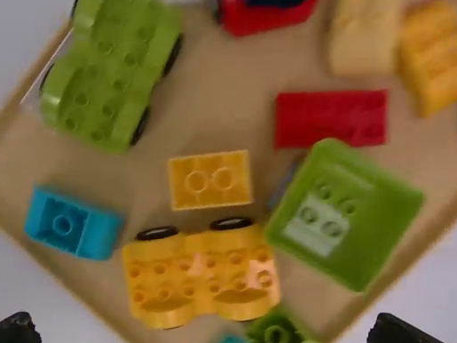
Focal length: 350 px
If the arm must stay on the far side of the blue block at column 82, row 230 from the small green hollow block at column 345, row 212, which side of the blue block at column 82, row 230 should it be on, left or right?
left
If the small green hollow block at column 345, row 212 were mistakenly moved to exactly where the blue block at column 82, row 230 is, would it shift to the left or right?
left
